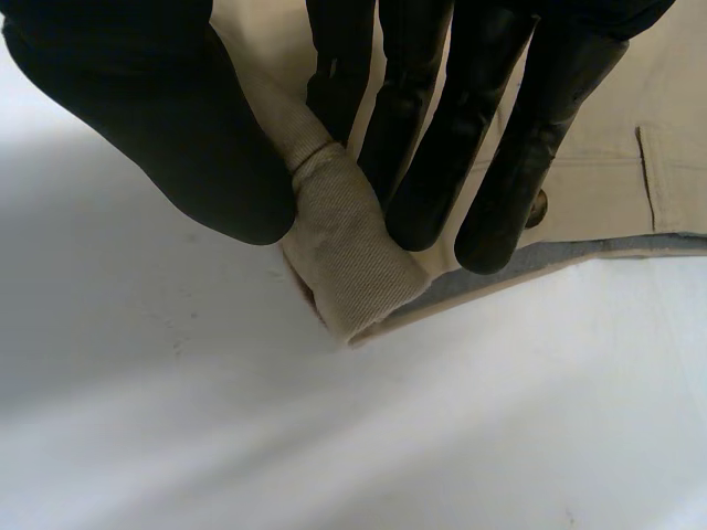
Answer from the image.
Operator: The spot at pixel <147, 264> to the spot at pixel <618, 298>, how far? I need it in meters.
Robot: 0.218 meters
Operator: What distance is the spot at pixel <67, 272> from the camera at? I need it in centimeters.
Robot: 12.9 centimeters
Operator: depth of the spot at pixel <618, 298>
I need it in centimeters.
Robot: 22.0 centimeters
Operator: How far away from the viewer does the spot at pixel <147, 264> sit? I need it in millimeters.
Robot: 137 millimeters
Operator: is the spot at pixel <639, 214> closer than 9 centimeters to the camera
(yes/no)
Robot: No
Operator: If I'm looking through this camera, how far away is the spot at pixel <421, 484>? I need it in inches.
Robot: 6.5 inches
